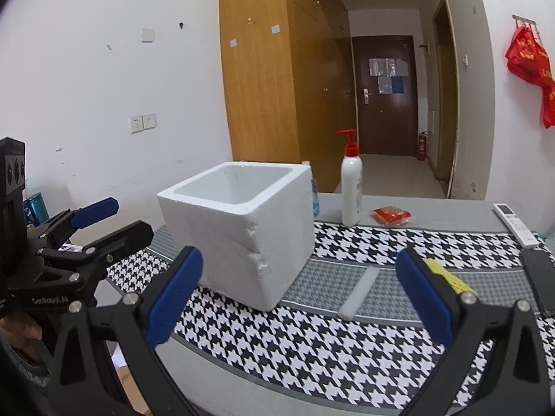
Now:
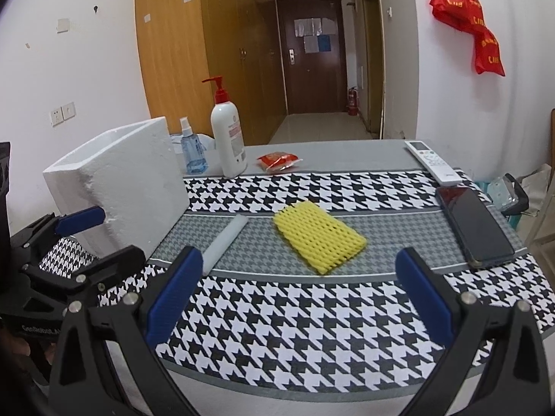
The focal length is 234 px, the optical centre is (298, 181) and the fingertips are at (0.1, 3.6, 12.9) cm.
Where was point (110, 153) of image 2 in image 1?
[271, 201]
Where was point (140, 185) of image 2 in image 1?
[288, 232]
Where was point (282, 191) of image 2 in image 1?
[401, 245]
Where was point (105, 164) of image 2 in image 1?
[266, 211]
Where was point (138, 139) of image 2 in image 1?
[292, 188]
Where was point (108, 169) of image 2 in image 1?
[268, 217]
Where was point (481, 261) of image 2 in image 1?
[549, 311]
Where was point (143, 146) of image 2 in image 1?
[294, 194]
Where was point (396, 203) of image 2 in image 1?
[492, 263]
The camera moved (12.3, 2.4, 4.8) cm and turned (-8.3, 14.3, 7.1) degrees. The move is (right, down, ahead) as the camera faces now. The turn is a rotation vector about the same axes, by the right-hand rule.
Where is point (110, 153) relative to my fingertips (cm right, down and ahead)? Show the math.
Match in image 1: (271, 201)
Lens distortion: too large to triangulate
Depth by eye ≈ 20.3 cm
Right of the camera ≈ -21.7 cm
Down from the camera ≈ -3.2 cm
Offset = (right, down, depth) - fingertips = (-21.7, -3.2, 20.3) - (0.1, 3.6, 12.9) = (-21.8, -6.8, 7.4) cm
Would the fingertips close on that exact spot? no
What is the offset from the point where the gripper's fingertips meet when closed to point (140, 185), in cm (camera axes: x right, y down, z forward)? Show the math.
Match in image 1: (288, 232)
Lens distortion: too large to triangulate
Depth by eye ≈ 25.5 cm
Right of the camera ≈ -20.7 cm
Down from the camera ≈ 0.5 cm
Offset = (right, down, depth) - fingertips = (-20.7, 0.5, 25.5) - (0.1, 3.6, 12.9) = (-20.8, -3.1, 12.6) cm
Would the fingertips close on that exact spot? no
